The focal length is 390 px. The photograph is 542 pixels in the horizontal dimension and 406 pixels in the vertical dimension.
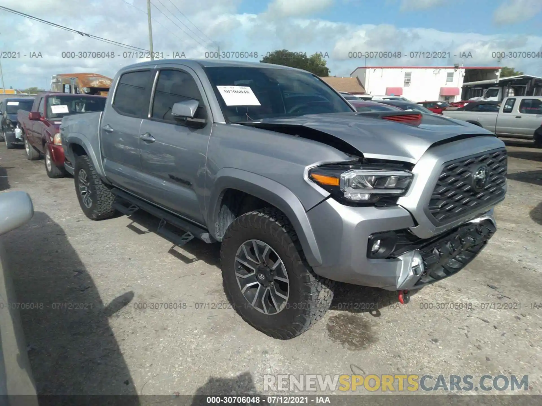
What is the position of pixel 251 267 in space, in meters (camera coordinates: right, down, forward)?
(-0.15, 0.48, 2.83)

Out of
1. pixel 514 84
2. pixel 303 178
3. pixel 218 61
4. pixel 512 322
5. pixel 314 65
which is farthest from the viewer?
pixel 314 65

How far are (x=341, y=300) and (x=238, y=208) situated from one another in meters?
1.21

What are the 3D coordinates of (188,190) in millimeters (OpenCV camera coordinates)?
(-707, -105, 3314)

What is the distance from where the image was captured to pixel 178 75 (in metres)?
3.58

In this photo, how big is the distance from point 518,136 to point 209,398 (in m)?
14.5

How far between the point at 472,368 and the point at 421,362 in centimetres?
32

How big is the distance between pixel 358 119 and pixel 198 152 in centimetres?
128

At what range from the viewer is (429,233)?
235cm

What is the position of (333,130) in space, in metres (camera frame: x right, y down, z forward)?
(0.40, -0.47, 2.51)

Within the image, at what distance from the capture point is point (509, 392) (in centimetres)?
239

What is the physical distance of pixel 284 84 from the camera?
3.68m

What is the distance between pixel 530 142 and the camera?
47.8 ft

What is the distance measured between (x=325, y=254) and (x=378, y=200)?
44 centimetres

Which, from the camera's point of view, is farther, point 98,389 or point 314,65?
point 314,65

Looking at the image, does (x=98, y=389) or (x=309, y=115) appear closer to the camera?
(x=98, y=389)

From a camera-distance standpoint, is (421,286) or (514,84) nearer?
(421,286)

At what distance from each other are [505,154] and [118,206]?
4003 millimetres

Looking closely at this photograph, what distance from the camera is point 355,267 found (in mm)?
2238

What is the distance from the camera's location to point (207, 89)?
10.5 feet

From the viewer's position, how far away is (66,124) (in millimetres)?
5512

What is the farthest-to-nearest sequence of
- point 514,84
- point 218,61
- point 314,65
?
point 314,65, point 514,84, point 218,61

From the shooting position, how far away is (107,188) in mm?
5023
